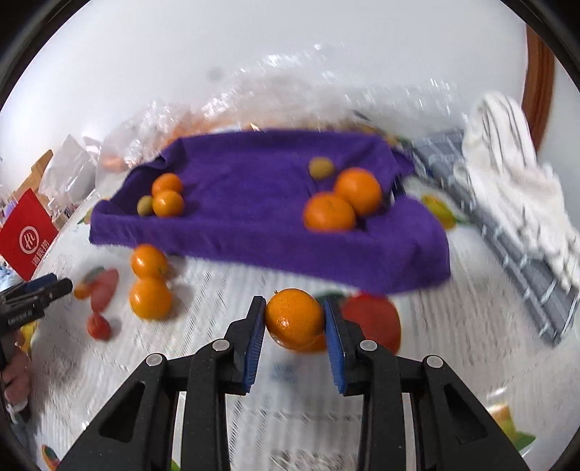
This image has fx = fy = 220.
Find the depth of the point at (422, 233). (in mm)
137
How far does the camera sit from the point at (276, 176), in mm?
255
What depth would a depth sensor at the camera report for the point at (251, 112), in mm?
317
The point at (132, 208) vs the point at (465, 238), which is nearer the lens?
point at (465, 238)
